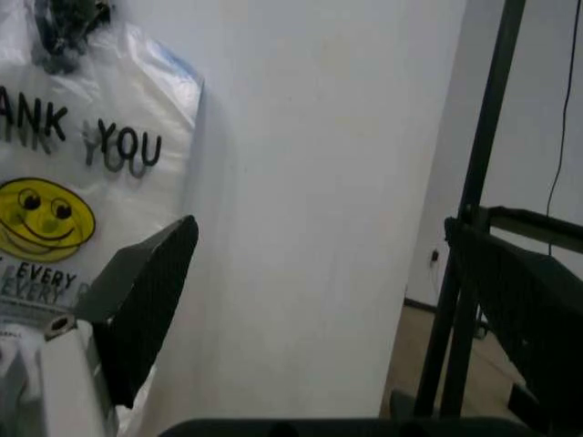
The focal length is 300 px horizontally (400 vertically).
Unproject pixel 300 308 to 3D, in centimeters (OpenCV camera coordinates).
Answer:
(1.6, 9.3, 42.5)

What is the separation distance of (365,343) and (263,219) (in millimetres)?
206

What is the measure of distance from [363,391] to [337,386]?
1.60 inches

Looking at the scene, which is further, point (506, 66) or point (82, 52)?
point (506, 66)

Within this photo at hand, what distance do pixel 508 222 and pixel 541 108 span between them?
184.6 centimetres

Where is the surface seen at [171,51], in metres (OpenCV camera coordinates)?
(-0.151, -0.165, 0.380)

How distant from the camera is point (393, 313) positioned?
1.454 ft

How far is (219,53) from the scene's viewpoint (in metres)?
0.387

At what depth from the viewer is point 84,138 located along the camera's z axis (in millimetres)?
347

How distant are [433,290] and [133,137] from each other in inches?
97.58

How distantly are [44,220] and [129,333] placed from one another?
1.209 feet

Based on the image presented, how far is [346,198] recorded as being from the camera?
0.421 metres

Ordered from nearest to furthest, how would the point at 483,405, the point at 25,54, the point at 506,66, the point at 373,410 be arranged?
the point at 25,54 → the point at 373,410 → the point at 506,66 → the point at 483,405

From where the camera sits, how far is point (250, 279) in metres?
0.414

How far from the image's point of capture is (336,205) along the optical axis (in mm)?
420

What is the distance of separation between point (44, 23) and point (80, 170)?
12.3 cm

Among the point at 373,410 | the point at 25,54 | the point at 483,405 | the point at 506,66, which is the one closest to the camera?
the point at 25,54

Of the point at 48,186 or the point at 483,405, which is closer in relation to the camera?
the point at 48,186

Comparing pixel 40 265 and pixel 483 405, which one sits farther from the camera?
pixel 483 405

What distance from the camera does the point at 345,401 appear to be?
0.445 metres

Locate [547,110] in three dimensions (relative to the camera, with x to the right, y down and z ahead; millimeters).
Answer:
(1741, -562, 1963)

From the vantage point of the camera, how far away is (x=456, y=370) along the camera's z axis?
705mm

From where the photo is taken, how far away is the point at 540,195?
203.1 centimetres
